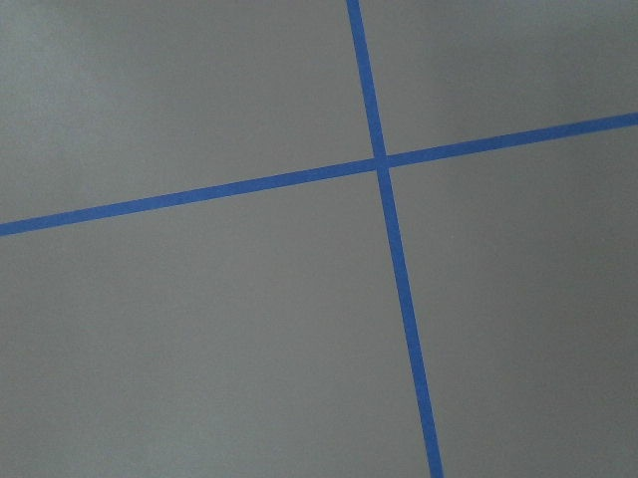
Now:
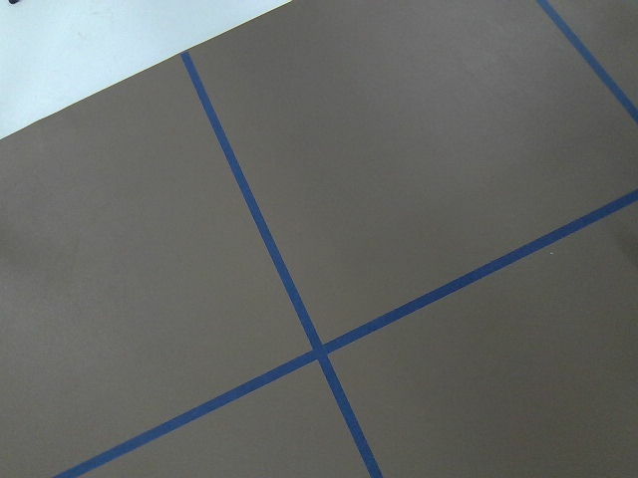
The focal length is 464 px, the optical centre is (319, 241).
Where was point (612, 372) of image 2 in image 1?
out of view
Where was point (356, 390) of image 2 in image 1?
[410, 216]
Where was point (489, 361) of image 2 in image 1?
[570, 227]
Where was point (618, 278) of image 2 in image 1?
out of view
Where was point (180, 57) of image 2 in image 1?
out of view
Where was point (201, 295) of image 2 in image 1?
[254, 55]
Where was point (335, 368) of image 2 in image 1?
[393, 186]
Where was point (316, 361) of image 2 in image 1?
[374, 172]
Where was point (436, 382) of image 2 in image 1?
[502, 232]
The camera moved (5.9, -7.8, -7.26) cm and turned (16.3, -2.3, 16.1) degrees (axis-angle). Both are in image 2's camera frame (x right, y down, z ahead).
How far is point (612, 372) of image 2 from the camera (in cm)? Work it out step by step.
Same point in image 1: out of view, so can't triangulate
Depth by eye ≈ 41.4 cm
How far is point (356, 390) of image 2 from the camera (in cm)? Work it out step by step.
Same point in image 1: (410, 216)
Lens distortion: small
With the camera's turn undone = (410, 216) rotated by (-16.3, 2.3, -16.1) degrees = (439, 320)
Parallax in x = 439 − 356 = 83 px
Pixels from centre = 439 − 319 = 120 px
Depth = (focal length × move right − pixels from centre × move ahead) ÷ parallax = (464 × 5.9 − 120 × (-7.26)) ÷ 83 = (2737.6 − (-871.2)) ÷ 83 = 3608.8 ÷ 83 = 43.5 cm
